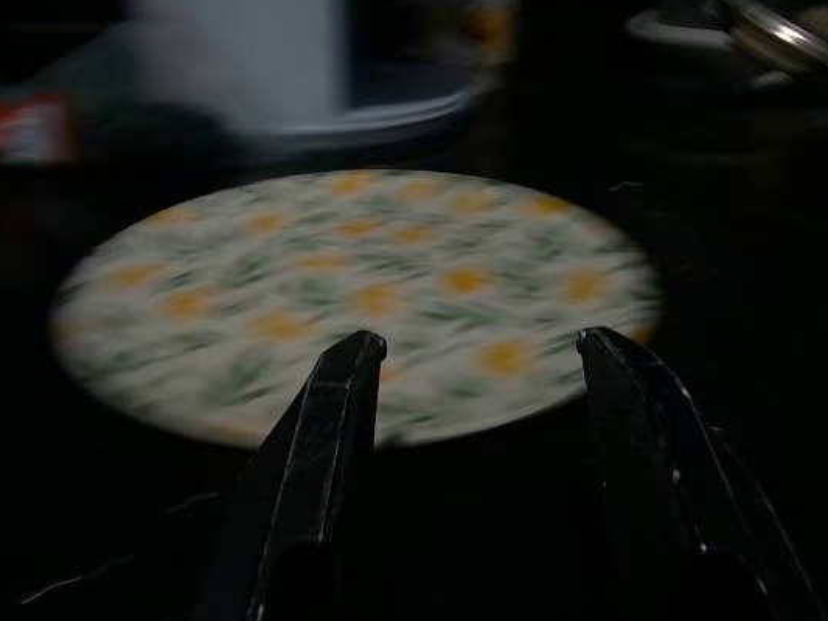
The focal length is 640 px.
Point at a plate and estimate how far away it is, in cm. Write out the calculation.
Position in the image: (194, 320)
Opposite edges: (53, 316), (657, 299)
Size in pixels = sqrt((657 - 53)**2 + (316 - 299)**2) = 604 px
Actual size ~ 20.9 cm
Distance from the camera = focal length * actual size / size in pixels = 640 * 20.9 / 604 = 22.1 cm
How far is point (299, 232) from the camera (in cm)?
26.7
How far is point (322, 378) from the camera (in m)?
0.089
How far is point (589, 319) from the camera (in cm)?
20.7
